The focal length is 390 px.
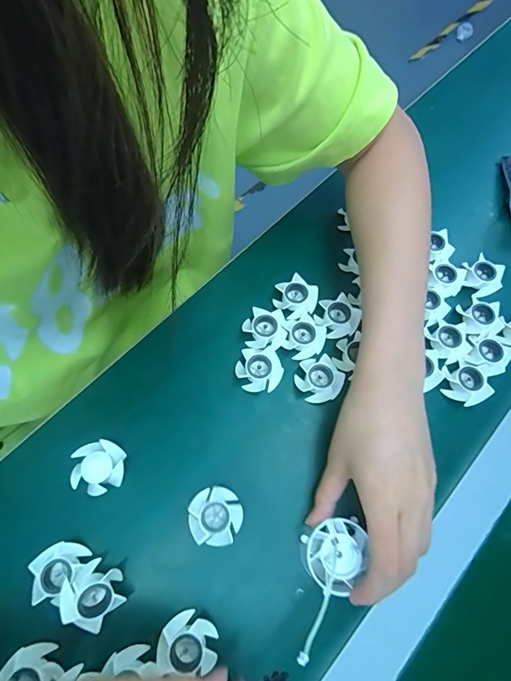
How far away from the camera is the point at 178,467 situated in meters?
0.346

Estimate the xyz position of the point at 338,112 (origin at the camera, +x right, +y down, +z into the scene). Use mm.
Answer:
(61, -168, 285)

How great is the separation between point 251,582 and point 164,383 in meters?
0.185

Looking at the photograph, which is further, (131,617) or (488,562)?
(488,562)

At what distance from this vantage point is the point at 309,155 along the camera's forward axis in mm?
311

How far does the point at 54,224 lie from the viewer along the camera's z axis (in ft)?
0.814

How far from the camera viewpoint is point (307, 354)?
0.367 metres

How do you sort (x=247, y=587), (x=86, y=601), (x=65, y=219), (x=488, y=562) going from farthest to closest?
(x=488, y=562) → (x=247, y=587) → (x=86, y=601) → (x=65, y=219)

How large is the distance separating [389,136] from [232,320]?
0.693ft

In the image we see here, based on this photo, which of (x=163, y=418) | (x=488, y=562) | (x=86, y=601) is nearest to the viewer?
(x=86, y=601)

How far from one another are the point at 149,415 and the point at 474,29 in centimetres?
194.9

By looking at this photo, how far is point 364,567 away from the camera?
0.917ft

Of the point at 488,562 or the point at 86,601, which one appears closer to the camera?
the point at 86,601

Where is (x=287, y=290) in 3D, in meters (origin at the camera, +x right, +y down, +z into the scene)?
(0.031, -0.049, 0.381)

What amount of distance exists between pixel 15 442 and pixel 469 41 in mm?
1973

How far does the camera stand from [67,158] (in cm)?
20.2

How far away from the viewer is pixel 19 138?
196 millimetres

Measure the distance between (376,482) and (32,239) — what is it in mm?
271

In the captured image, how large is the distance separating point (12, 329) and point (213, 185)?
196mm

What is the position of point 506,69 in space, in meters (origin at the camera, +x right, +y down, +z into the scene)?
(0.432, -0.466, 0.665)

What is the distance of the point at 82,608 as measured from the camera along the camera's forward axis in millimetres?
272

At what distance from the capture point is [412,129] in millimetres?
336

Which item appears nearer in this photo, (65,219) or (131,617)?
(65,219)
